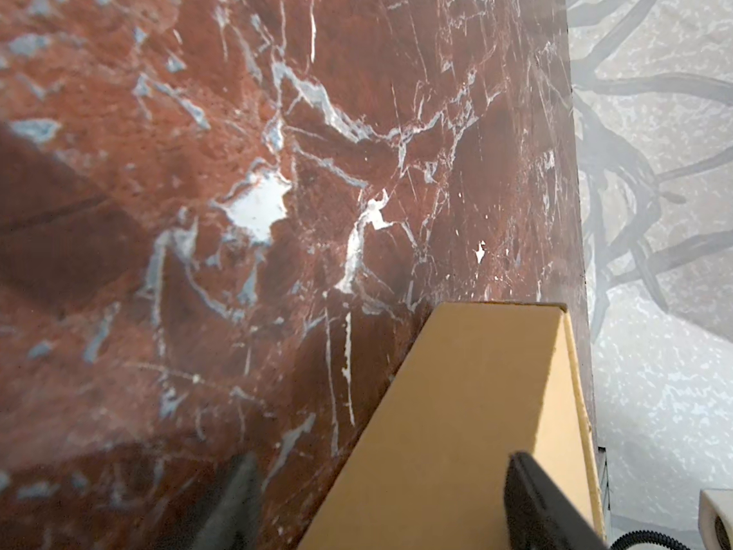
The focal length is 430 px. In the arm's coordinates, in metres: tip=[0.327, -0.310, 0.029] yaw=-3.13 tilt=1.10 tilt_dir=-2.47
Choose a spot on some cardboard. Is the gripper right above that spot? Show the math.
Cardboard: at (404, 547)
Spot straight below the gripper: (285, 455)
Error right in the image ~ 0.009 m
Error up in the image ~ -0.016 m
Image right, in the arm's axes = (cos(yaw), sin(yaw)) = (cos(-3.13), sin(-3.13)) = (-1.000, -0.012)
Image up, in the arm's axes = (-sin(yaw), cos(yaw)) = (0.012, -1.000)
Move = error right * image right + error up * image up = 0.009 * (-1.000, -0.012) + (-0.016) * (0.012, -1.000) = (-0.009, 0.016) m
New position = tip + move = (0.327, -0.310) + (-0.009, 0.016) = (0.318, -0.294) m
Length of the move = sqrt((-0.009)**2 + 0.016**2) = 0.018 m
Lined up (within 0.02 m)? 0.018 < 0.02, so yes
